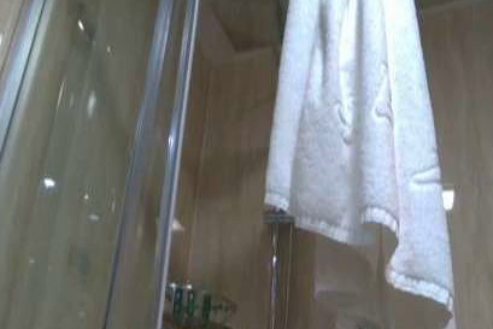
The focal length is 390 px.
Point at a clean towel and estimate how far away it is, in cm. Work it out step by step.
Position in the image: (352, 159)
Edge pixels: (273, 129), (431, 109)
Size in the image = √((431 - 273)² + (129 - 109)²) = 159 px
Actual size ≈ 25.5 cm
Distance = focal length · actual size / size in the image = 390 · 25.5 / 159 = 62.5 cm
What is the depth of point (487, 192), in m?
1.26
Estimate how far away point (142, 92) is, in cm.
69.8
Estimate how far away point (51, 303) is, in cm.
65.6
